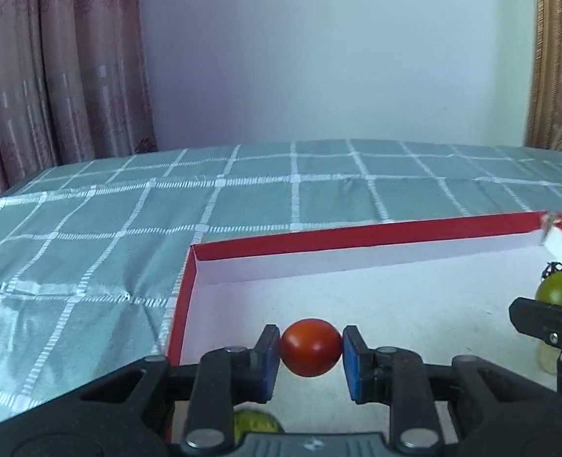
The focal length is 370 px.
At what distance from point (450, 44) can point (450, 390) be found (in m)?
1.057

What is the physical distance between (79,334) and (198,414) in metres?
0.204

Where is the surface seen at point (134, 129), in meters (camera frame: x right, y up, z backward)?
(-0.525, 0.353, -1.200)

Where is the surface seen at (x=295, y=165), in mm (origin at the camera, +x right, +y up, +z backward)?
(19, 83, -480)

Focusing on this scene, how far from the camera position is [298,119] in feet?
3.622

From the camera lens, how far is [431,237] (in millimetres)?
268

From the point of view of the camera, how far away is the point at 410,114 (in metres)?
1.002

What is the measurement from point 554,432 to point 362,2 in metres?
1.092

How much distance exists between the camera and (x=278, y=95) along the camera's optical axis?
3.554 feet

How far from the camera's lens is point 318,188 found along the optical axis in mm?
413

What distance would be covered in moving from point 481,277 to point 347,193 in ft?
0.611

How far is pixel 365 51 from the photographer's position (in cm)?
94.9

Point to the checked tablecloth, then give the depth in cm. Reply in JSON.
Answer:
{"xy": [79, 239], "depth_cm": 34.2}

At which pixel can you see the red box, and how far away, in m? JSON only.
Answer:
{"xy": [422, 231], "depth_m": 0.267}

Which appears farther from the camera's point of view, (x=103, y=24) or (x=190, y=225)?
(x=103, y=24)

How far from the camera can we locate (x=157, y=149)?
1276 millimetres

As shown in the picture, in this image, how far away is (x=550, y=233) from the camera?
0.888 ft

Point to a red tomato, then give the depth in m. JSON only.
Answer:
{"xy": [311, 347], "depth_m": 0.134}

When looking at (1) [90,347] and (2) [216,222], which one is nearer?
(1) [90,347]

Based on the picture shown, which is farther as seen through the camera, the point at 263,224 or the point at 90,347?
the point at 263,224
